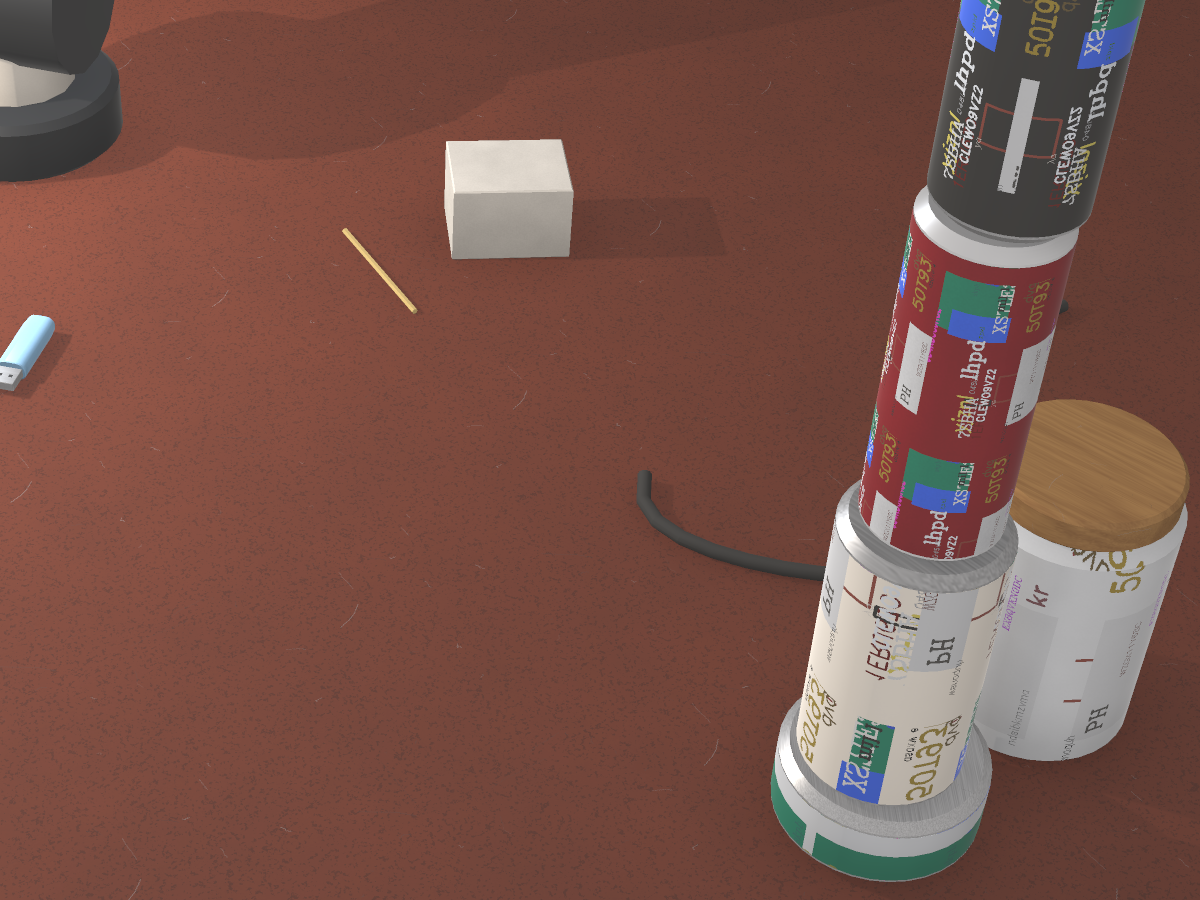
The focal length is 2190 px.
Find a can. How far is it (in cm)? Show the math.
Pixel: (897, 663)
Edge pixels: (814, 630), (986, 670)
Size in the image = √((986 - 814)² + (670 - 630)²) = 177 px
Physical size ≈ 6.5 cm
Distance = focal length × physical size / size in the image = 2190 × 6.5 / 177 = 80.4 cm
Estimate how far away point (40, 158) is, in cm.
117.8
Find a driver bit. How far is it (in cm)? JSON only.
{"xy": [380, 271], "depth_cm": 114.2}
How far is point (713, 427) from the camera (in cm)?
106.7
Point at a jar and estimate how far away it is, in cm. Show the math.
Pixel: (1082, 579)
Edge pixels: (1037, 759), (1124, 411)
Size in the image = √((1124 - 1037)² + (759 - 411)²) = 359 px
Physical size ≈ 14.8 cm
Distance = focal length × physical size / size in the image = 2190 × 14.8 / 359 = 90.3 cm
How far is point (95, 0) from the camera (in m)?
1.177
